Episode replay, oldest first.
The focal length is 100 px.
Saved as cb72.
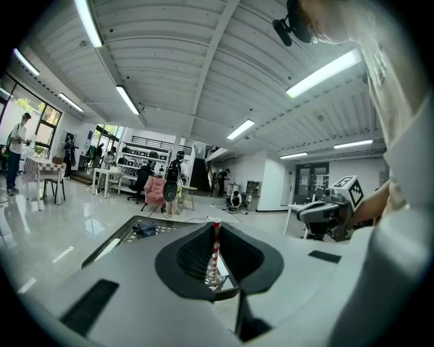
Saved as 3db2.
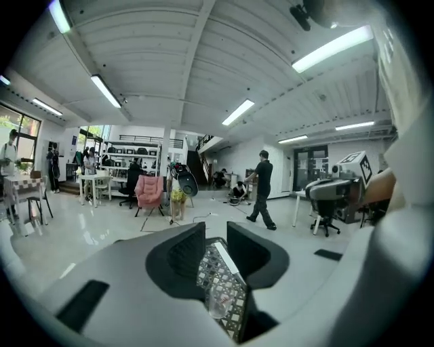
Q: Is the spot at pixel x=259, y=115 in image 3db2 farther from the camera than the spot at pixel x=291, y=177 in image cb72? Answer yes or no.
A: no
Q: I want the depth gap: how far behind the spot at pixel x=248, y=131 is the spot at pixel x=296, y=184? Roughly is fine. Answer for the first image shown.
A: 5 ft
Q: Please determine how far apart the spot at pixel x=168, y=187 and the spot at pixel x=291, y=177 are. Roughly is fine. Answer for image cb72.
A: 19 ft
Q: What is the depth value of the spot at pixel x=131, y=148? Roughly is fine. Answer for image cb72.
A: 10 ft
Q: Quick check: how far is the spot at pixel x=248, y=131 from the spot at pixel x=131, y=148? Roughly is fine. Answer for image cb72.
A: 13 ft
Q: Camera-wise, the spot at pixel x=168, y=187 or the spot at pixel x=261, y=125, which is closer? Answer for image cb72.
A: the spot at pixel x=168, y=187
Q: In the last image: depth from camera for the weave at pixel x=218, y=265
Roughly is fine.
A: 1 ft
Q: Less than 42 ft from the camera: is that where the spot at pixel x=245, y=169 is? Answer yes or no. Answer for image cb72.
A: yes
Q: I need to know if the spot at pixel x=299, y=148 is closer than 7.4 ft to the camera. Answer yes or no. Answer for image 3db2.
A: no
